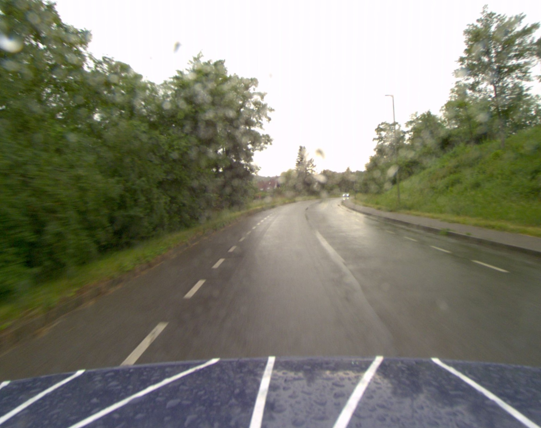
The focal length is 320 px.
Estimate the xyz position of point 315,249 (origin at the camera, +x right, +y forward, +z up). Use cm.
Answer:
(133, 941, -103)

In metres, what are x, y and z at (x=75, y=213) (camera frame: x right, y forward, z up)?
(-3.24, 5.33, 0.02)

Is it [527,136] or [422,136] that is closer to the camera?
[527,136]

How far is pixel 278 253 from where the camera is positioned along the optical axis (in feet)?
30.1

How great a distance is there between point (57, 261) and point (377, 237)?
9677mm

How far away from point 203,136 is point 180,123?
37.6 inches

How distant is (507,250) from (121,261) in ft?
30.4

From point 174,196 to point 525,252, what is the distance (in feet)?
34.5

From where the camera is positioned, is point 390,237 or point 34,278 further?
point 390,237

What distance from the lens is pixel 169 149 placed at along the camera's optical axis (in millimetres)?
10599

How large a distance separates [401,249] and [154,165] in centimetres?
800

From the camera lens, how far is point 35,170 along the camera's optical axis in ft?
20.6

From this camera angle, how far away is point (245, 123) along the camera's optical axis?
2386 cm

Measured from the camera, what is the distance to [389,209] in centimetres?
2257

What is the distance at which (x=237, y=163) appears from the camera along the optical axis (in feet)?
83.1

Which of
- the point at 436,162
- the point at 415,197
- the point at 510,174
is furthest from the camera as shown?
the point at 436,162

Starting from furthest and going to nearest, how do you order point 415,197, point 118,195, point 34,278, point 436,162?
1. point 436,162
2. point 415,197
3. point 118,195
4. point 34,278

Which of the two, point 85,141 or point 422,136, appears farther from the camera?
point 422,136

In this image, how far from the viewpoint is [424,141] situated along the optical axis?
43743 mm

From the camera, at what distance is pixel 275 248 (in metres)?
9.73

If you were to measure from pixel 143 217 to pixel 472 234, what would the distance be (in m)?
10.4

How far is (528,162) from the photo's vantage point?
1461cm

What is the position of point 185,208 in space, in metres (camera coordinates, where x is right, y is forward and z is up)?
(-3.71, 13.92, 0.24)
